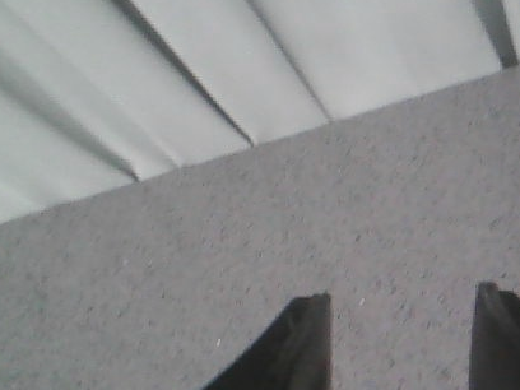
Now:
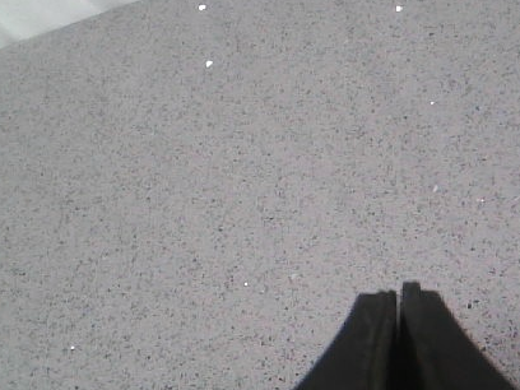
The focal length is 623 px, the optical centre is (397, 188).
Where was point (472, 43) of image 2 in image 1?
[394, 247]
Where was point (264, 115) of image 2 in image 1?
[203, 315]
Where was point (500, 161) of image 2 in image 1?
[423, 360]
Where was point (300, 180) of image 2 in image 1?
hidden
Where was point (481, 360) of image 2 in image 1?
on the gripper
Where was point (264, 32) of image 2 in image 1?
[204, 232]
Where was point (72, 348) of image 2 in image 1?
out of view
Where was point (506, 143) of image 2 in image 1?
[428, 342]
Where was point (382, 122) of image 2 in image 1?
hidden
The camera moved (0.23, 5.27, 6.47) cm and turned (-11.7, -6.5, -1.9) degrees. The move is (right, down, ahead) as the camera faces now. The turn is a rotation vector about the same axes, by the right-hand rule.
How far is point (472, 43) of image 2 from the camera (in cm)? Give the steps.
In image 1: (394, 247)
Lens distortion: small
Without the rotation = (394, 247) rotated by (11.7, 6.5, 1.9) degrees = (465, 120)
Disparity in y = 120 - 43 = 77 px
Pixels from centre = 120 - 188 = -68 px
Depth = (focal length · move down - pixels from centre · move ahead) / disparity = (623 · 5.27 - (-68) · 6.47) / 77 = (3283.21 - (-439.96)) / 77 = 3723.17 / 77 = 48.4 cm
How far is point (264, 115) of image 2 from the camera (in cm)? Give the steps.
In image 1: (203, 315)
Lens distortion: small
Without the rotation = (203, 315) rotated by (11.7, 6.5, 1.9) degrees = (279, 179)
Disparity in y = 179 - 115 = 64 px
Pixels from centre = 179 - 188 = -9 px
Depth = (focal length · move down - pixels from centre · move ahead) / disparity = (623 · 5.27 - (-9) · 6.47) / 64 = (3283.21 - (-58.23)) / 64 = 3341.44 / 64 = 52.2 cm
